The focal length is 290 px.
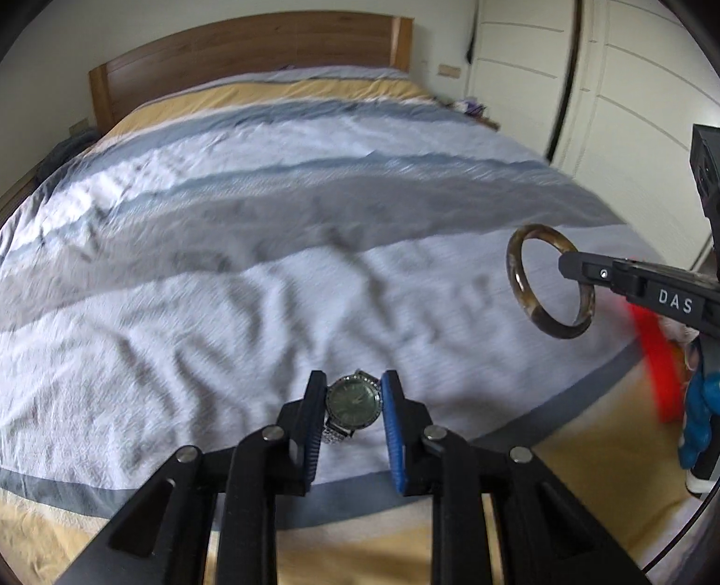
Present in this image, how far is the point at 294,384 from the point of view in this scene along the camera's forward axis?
166 mm

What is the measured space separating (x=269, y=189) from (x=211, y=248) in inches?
5.18

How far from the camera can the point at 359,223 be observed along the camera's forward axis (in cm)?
28.2

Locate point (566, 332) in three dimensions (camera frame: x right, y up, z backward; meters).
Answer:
(0.116, -0.021, -0.129)

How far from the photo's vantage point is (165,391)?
145 millimetres

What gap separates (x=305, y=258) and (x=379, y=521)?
0.201 m

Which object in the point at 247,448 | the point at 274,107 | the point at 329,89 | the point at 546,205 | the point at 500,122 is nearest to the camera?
the point at 247,448

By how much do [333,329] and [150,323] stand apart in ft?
0.481

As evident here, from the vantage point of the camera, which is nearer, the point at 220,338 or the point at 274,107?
the point at 220,338

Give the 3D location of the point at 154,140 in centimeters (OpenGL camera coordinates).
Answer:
(-62.2, 47.4, -61.5)

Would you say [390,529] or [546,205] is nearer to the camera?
[390,529]

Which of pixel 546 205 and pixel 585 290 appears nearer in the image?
pixel 585 290

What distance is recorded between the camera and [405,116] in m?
0.738

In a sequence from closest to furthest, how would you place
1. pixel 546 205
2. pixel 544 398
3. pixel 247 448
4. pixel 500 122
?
pixel 247 448 → pixel 544 398 → pixel 546 205 → pixel 500 122

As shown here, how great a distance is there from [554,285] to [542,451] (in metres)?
0.167

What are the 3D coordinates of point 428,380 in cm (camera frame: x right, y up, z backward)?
(4.4, -5.5, -17.3)

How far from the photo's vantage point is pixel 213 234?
26.2cm

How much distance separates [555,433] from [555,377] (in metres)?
0.045

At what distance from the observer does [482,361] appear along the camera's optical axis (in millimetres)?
181

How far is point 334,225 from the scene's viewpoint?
0.278m

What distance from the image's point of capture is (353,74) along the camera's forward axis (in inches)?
41.53

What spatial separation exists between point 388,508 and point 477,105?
6.456 feet

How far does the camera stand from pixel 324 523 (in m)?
0.111
